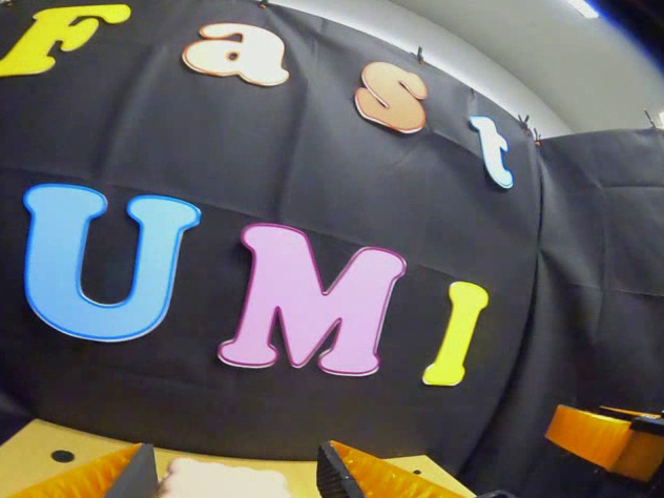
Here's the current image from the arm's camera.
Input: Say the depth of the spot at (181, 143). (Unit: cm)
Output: Somewhere near 57.0 cm.
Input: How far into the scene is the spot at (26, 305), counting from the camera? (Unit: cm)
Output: The depth is 45.0 cm.
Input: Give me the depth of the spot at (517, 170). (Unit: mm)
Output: Roughly 1078 mm.
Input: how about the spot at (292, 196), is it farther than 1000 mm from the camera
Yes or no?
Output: No
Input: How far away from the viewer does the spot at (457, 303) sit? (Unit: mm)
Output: Close to 823 mm.
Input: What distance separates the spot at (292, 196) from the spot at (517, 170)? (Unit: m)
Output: approx 0.907 m
